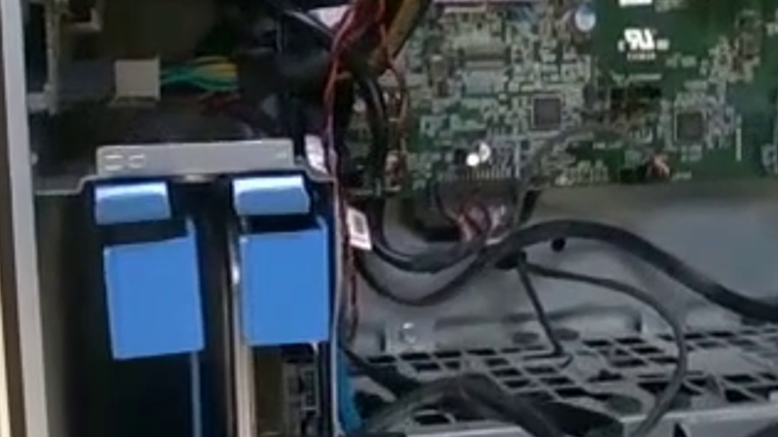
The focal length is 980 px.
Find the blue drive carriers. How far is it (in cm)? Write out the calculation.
Location: (151, 290)
Endpoints: (139, 183), (160, 355)
Span in pixels = √((160 - 139)² + (355 - 183)²) = 173 px
Physical span ≈ 4.0 cm
Depth = focal length × physical span / span in pixels = 980 × 4.0 / 173 = 22.7 cm
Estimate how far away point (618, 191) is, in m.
0.387
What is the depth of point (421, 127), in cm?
36.3
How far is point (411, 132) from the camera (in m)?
0.362
